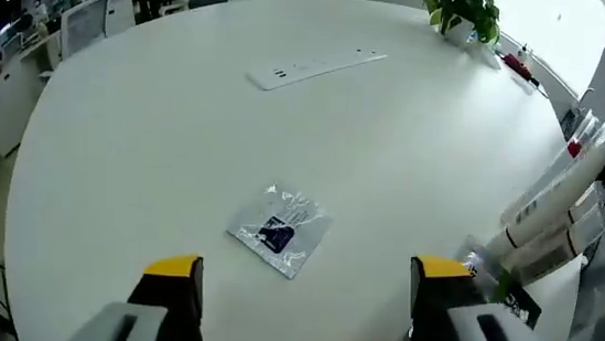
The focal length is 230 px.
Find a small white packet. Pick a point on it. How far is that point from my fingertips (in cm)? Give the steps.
Where the fingertips would meet: at (302, 244), depth ≈ 12.4 cm
Small white packet: at (282, 225), depth ≈ 17.2 cm
Forward = object depth − fingertip depth = 17.2 − 12.4 = 4.8 cm
Right of the fingertips ≈ -1.6 cm
Down from the fingertips ≈ 0.3 cm
Distance = √(forward² + right² + down²) = √(4.8² + (-1.6)² + 0.3²) = 5.1 cm
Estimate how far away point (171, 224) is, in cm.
15.7
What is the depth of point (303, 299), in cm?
13.6
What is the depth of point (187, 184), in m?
0.184
